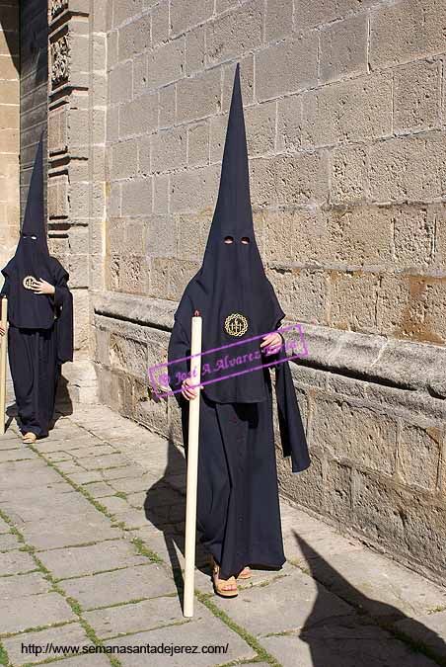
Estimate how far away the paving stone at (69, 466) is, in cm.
678.9
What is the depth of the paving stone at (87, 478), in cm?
651.2
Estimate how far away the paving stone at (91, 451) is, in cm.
729.7
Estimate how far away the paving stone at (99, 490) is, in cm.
621.1
